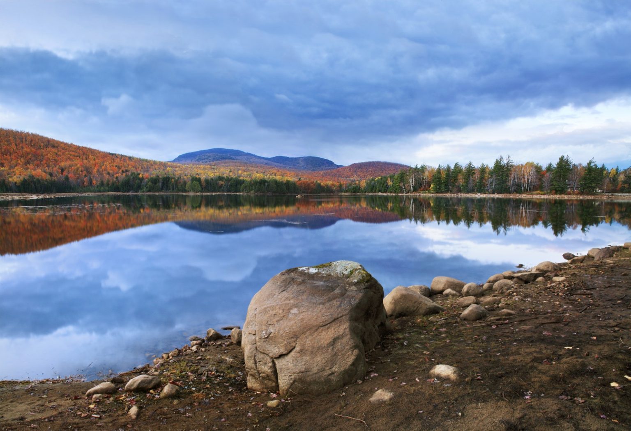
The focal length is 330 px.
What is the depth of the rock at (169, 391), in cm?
636.3
